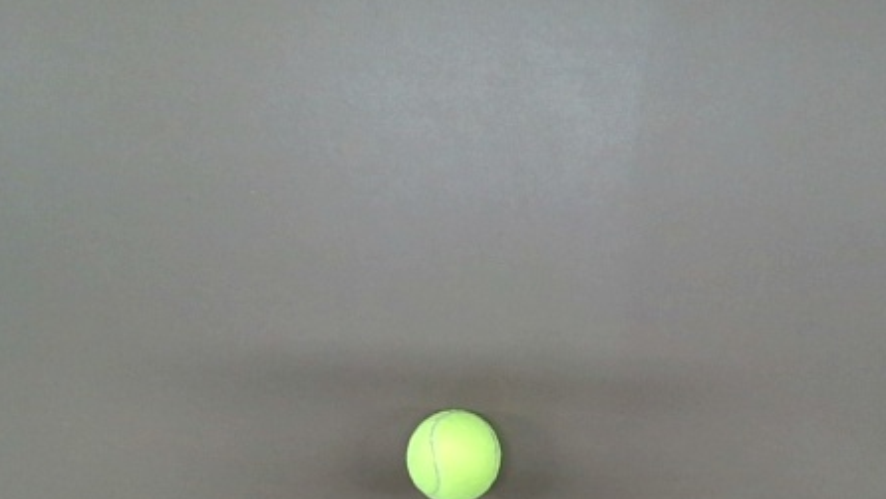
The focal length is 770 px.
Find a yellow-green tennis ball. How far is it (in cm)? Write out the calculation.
Position in the image: (455, 452)
Opposite edges: (408, 457), (499, 457)
Apparent span = 499 - 408 = 91 px
Real span: about 6.0 cm
Depth = focal length * real span / apparent span = 770 * 6.0 / 91 = 50.8 cm
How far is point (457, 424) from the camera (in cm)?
50.7
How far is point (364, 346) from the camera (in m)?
0.563
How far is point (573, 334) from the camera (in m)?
0.559
